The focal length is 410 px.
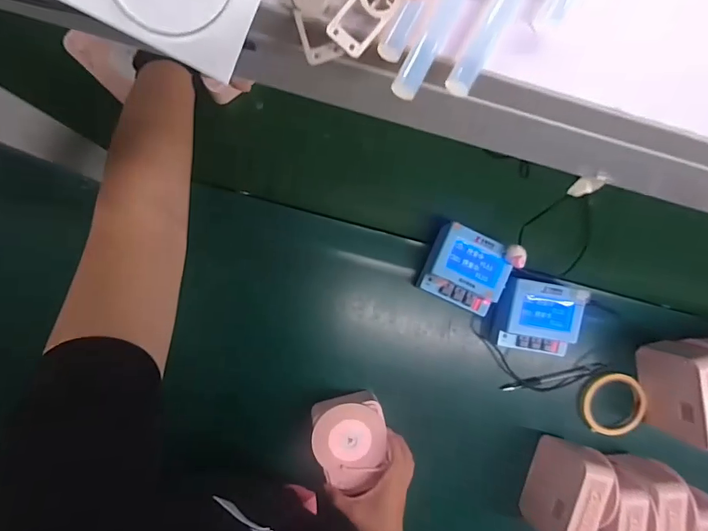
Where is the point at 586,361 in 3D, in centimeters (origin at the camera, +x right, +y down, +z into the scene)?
(35.0, 15.0, 65.3)

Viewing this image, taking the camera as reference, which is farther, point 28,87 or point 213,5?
point 28,87

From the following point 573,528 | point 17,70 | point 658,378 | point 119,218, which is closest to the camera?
point 119,218

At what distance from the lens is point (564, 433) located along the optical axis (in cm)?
64.3

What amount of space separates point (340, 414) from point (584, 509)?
331 mm

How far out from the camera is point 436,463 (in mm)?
611

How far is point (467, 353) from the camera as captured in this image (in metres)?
0.62

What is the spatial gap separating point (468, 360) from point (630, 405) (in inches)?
10.12

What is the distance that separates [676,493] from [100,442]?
154.7 cm

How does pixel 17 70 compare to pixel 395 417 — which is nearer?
pixel 17 70

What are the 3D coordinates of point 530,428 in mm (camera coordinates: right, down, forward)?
(268, 253, 645)

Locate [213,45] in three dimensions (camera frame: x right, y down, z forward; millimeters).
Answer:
(-42, -64, 119)

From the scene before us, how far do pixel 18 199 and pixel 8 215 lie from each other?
0.03m

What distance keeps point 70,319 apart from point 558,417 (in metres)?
0.67

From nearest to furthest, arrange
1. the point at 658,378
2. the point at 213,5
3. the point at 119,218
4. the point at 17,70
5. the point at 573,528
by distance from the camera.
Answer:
the point at 213,5 < the point at 119,218 < the point at 17,70 < the point at 573,528 < the point at 658,378

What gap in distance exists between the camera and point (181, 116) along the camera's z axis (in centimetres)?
35.7

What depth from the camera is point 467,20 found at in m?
0.13

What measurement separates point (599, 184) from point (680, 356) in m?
0.52

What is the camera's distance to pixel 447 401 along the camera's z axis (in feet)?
2.03

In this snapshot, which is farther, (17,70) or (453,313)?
(453,313)

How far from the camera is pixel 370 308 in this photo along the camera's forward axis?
594 mm

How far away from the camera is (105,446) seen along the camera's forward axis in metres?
1.33

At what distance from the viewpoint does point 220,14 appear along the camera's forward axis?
0.12m
